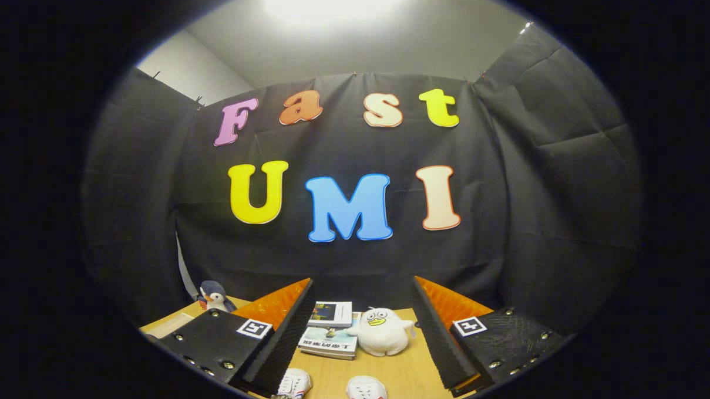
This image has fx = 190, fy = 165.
Q: If I'm looking through this camera, how far away is the white plush duck near <382, 331>?
A: Approx. 40.4cm
Q: Point <276, 150> and the plush penguin near <214, 297>: which is further from the camera?
A: Point <276, 150>
Q: Give me the range from the camera to point <242, 190>.
A: Approx. 86.7cm
Q: how far away is point <297, 191> from the camera in this shot
A: Approx. 84.6cm
Q: The plush penguin near <214, 297> to point <242, 190>, how far?
A: Approx. 60.7cm
Q: How far away does point <293, 108> sit from the point where this was shot?
A: Approx. 92.5cm
Q: How much is the distance from point <297, 191> to the white plush duck near <382, 331>?
A: Approx. 71.7cm
